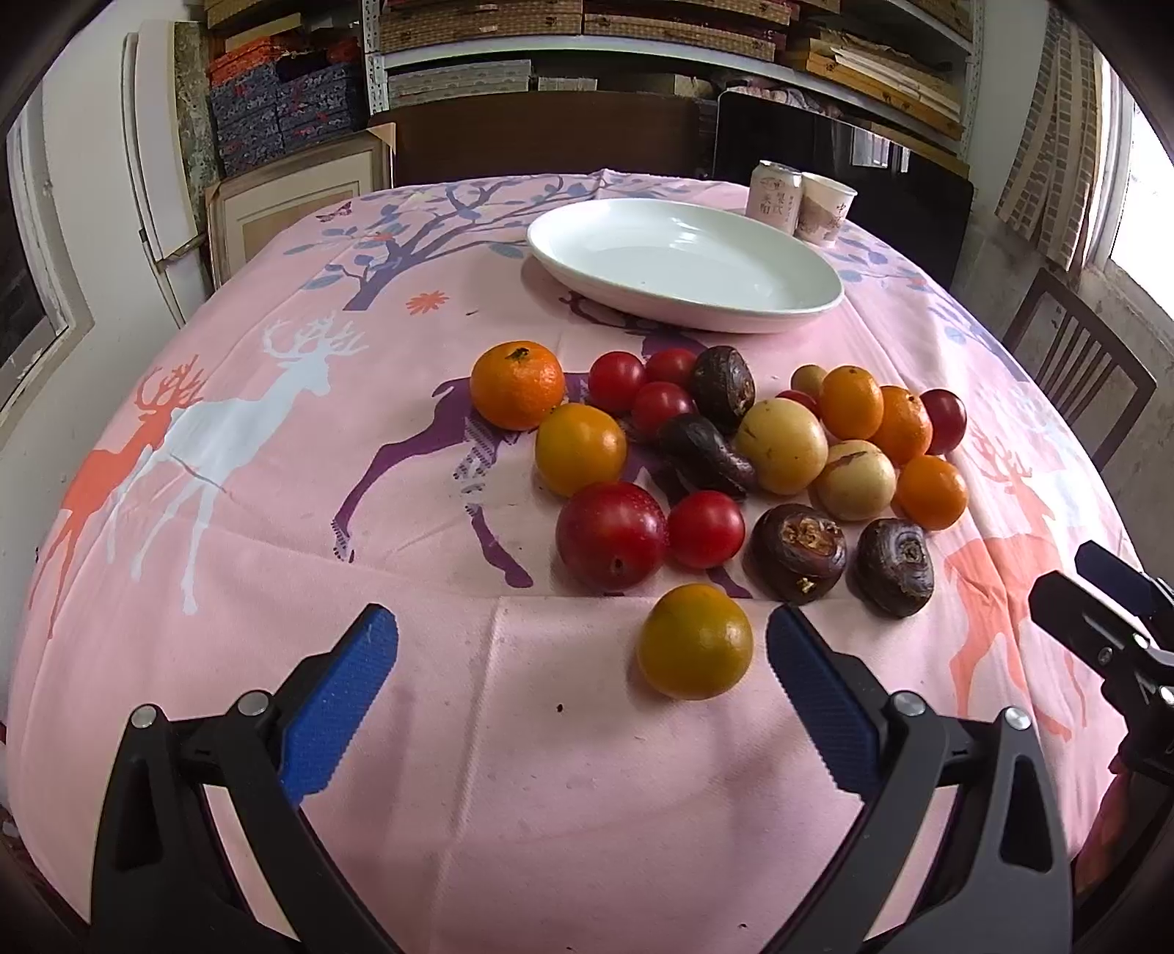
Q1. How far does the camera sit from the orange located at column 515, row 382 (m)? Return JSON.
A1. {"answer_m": 0.195}

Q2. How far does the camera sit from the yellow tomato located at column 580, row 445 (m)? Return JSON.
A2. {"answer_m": 0.172}

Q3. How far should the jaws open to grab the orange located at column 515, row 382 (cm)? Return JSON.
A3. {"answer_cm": 4.4}

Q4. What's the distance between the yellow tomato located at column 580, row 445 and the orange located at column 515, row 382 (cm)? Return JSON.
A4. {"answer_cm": 4.7}

